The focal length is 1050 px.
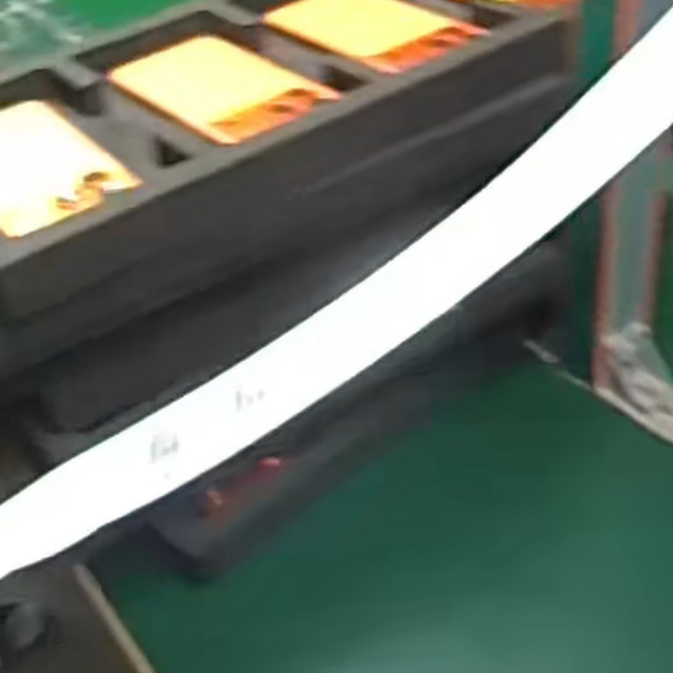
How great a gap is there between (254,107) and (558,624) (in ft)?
2.342

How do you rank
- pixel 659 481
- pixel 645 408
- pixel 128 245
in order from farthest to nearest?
pixel 659 481 > pixel 645 408 > pixel 128 245

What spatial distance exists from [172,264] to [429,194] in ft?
0.523

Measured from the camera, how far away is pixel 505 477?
1099 mm

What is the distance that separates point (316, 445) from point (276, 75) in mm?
231

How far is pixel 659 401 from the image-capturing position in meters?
0.708

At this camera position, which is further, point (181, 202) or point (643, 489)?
point (643, 489)

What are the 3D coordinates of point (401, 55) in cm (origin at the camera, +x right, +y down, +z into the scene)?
(3.8, -16.5, 61.9)

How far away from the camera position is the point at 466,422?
109.9 centimetres

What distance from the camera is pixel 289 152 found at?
0.554m

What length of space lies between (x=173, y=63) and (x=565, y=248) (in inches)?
11.05

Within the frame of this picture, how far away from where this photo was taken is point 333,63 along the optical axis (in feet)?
2.014

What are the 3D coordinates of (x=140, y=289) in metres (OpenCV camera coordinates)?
(-0.100, -0.024, 0.534)

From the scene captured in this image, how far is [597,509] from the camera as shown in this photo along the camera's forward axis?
106.7 cm

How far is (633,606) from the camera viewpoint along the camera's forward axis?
1.058 m

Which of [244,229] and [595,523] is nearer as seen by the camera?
[244,229]

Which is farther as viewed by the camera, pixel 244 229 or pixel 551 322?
pixel 551 322

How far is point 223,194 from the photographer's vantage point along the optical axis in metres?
0.544

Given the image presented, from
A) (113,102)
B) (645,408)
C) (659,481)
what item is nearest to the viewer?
(113,102)

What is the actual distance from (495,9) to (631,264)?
0.603 ft

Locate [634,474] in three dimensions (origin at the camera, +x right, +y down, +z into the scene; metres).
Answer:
(0.298, 0.138, 1.049)

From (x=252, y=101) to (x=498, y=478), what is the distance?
0.601 metres

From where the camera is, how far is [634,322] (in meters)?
0.707
